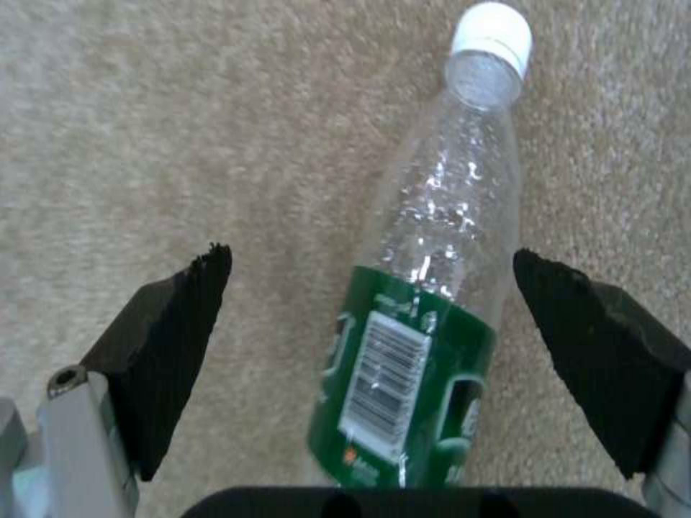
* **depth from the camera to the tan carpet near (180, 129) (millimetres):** 195
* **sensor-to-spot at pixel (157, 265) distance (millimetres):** 195
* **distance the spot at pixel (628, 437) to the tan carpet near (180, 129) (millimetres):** 213
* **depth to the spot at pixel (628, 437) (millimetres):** 81
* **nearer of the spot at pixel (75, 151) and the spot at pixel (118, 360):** spot at pixel (118, 360)
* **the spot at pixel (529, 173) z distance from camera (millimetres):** 181
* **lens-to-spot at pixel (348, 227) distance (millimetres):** 188
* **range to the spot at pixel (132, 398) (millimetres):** 69
